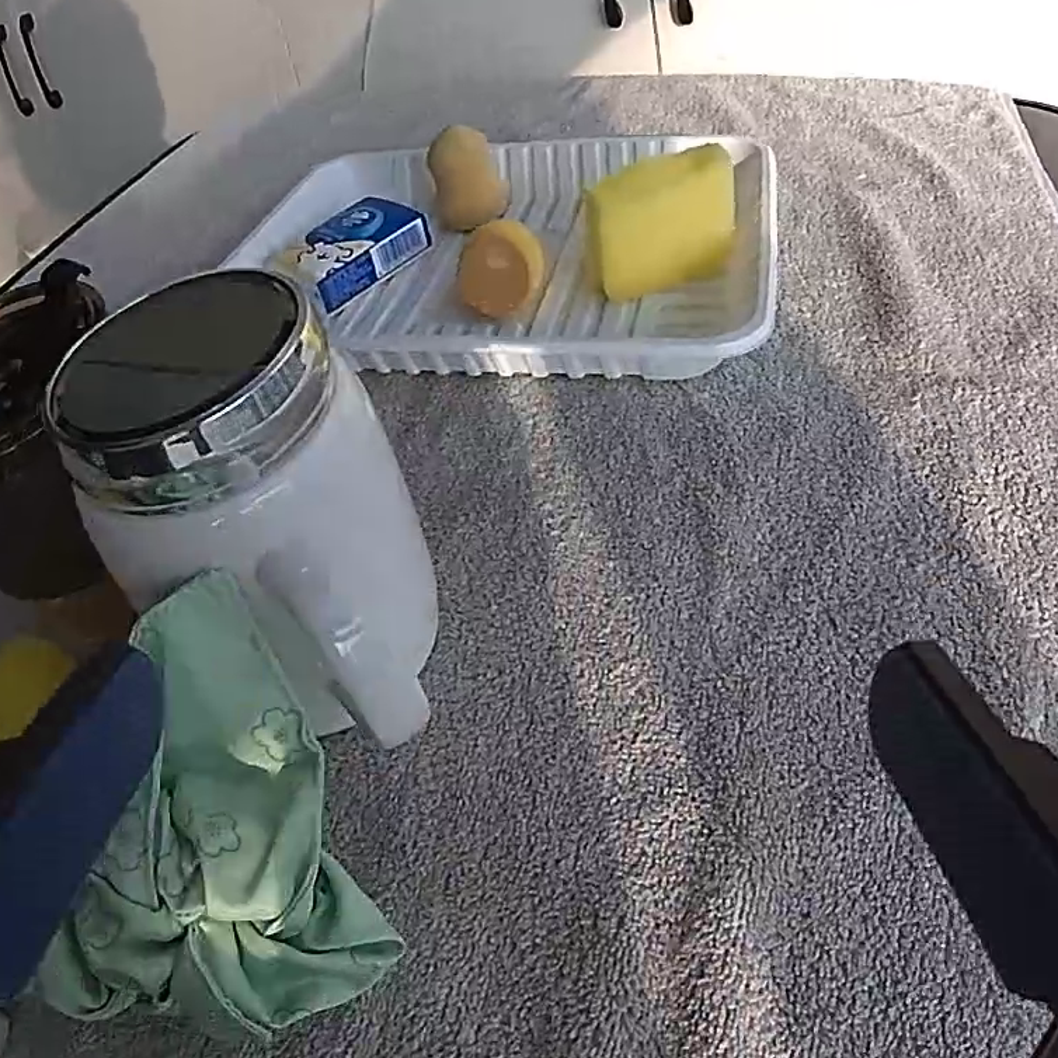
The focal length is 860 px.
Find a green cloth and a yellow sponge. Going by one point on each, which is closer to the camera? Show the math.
Green cloth: pixel (216, 912), depth ~ 15.4 cm
Yellow sponge: pixel (661, 222), depth ~ 36.5 cm
Comparison: 15.4 < 36.5
Answer: green cloth
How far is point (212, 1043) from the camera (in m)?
0.170
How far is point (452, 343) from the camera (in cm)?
35.3
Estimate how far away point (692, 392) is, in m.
0.337
